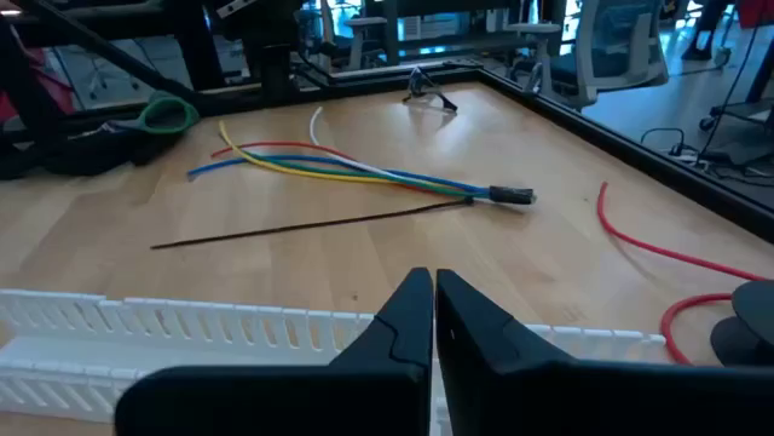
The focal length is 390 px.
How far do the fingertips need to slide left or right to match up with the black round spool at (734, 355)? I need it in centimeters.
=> In the left-right direction, the black round spool at (734, 355) is displaced from the claw by 19.9 centimeters to the right.
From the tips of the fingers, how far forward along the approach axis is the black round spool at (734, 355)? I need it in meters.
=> Moving straight along its axis, the tool tip reaches the level of the black round spool at (734, 355) after 0.098 meters.
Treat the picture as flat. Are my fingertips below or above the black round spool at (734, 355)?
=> The fingertips appear above the black round spool at (734, 355) in the picture.
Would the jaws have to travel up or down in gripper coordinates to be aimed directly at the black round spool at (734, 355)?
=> In the end effector's frame, the vertical direction toward the black round spool at (734, 355) is down.
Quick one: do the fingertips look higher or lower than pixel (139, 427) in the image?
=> In the image, the fingertips appear higher than pixel (139, 427).
